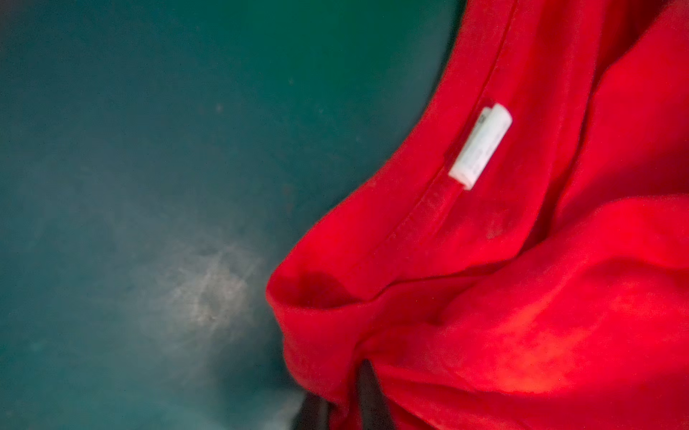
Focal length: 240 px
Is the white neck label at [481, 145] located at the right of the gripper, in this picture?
Yep
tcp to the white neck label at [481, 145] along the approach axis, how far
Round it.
0.02 meters
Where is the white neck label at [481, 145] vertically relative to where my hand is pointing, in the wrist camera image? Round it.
Up 0.07 meters
